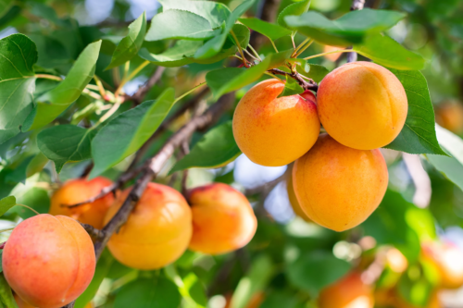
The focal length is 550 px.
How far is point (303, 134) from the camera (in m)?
0.303
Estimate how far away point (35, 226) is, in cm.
29.3
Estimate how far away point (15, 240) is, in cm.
28.8
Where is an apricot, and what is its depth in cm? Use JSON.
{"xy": [339, 183], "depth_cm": 31.0}
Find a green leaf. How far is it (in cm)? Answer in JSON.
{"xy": [344, 25], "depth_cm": 24.1}
